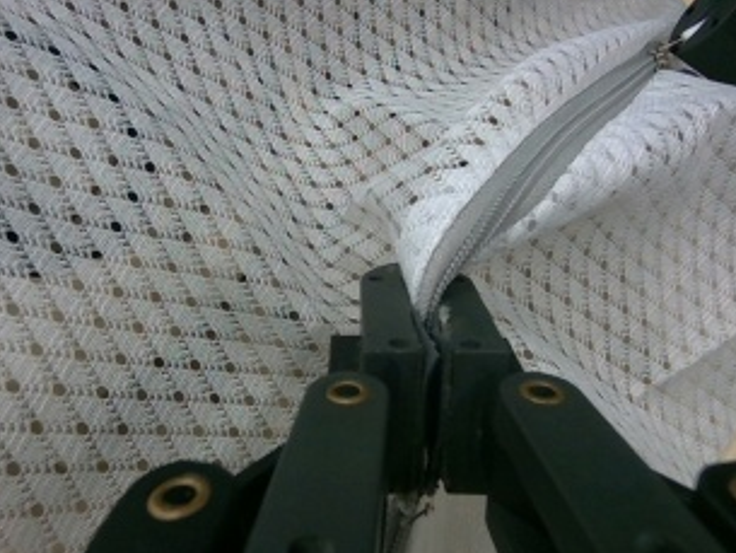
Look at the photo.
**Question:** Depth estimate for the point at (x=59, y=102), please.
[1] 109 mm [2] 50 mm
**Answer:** [1] 109 mm

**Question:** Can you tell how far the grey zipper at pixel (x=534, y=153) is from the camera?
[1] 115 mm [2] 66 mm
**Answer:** [1] 115 mm

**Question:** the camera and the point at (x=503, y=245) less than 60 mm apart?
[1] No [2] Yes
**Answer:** [1] No

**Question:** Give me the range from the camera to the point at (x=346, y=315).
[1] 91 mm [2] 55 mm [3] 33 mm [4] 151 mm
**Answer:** [4] 151 mm

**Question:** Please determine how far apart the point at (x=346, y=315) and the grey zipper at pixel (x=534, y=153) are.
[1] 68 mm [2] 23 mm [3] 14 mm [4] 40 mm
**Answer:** [1] 68 mm

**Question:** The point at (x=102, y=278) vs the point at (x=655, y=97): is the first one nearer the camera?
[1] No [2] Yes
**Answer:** [2] Yes

